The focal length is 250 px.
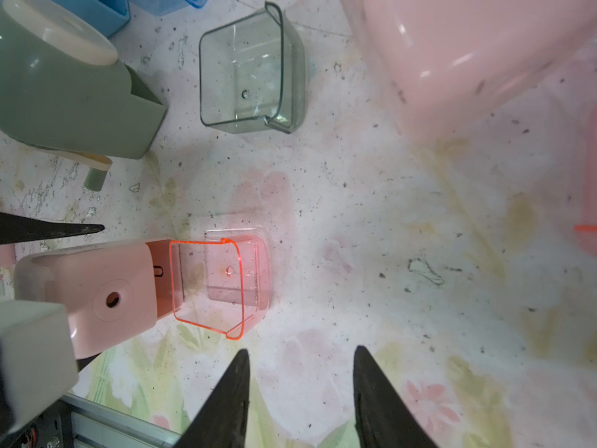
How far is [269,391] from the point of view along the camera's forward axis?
7.04 inches

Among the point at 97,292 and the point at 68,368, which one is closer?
the point at 68,368

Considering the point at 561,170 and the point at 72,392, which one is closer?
the point at 561,170

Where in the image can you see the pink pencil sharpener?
(99, 294)

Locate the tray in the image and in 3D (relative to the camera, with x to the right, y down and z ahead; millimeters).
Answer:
(219,283), at (-59, 42, 189)

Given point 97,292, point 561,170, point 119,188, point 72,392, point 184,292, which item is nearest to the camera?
point 561,170

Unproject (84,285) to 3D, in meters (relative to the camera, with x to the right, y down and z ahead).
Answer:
(-0.114, 0.030, 0.134)

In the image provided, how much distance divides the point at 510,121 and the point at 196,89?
0.632 feet

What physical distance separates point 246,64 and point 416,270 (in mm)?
159

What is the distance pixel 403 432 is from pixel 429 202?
0.098 m

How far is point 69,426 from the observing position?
0.961 ft

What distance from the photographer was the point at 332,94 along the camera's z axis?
14.4cm

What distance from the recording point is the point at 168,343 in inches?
8.58

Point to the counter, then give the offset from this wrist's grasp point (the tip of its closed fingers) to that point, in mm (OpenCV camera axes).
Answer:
(370, 233), offset (40, -44, 46)

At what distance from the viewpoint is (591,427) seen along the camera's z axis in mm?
111

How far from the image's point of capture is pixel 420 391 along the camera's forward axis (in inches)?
5.44

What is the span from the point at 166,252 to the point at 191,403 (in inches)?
4.75

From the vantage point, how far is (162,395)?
227mm

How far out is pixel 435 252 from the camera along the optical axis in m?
0.129

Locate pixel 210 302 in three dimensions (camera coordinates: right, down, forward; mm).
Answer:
(-68, 56, 194)
